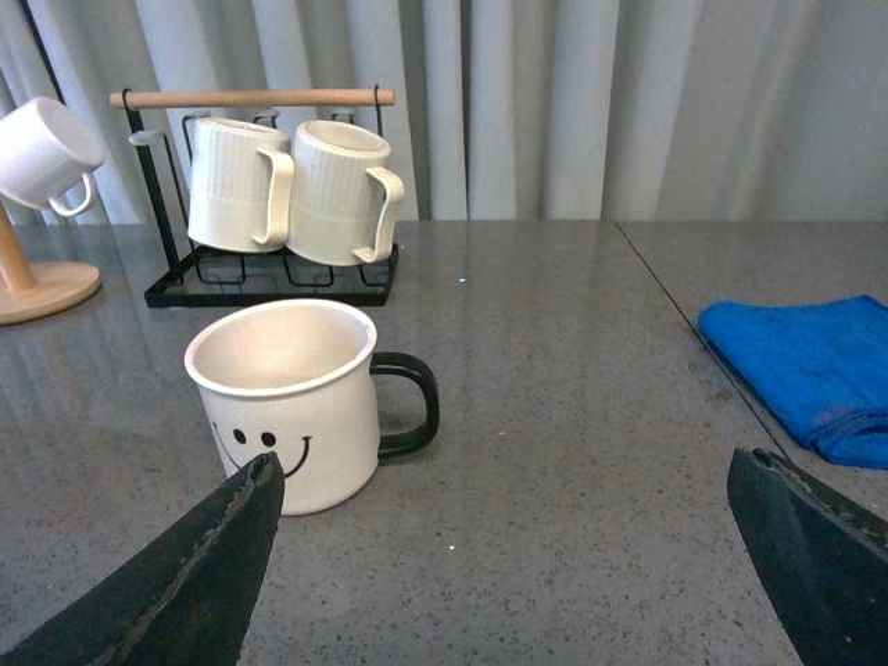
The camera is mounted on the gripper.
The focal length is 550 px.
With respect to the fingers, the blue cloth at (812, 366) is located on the right.
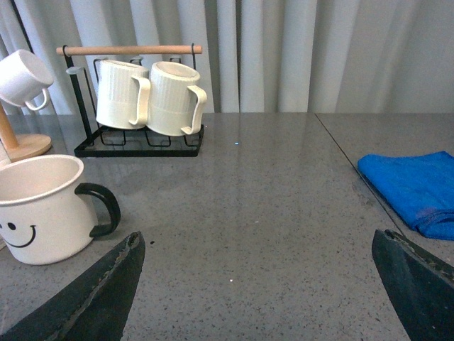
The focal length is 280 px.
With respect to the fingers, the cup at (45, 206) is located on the left.
